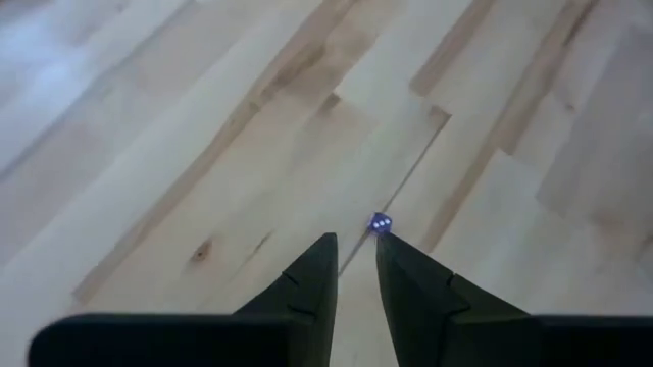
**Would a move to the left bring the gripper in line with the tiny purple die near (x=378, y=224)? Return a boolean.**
False

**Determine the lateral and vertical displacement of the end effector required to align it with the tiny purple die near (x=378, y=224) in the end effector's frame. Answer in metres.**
0.024 to the right, then 0.051 down

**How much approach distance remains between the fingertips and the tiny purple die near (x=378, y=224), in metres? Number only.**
0.116

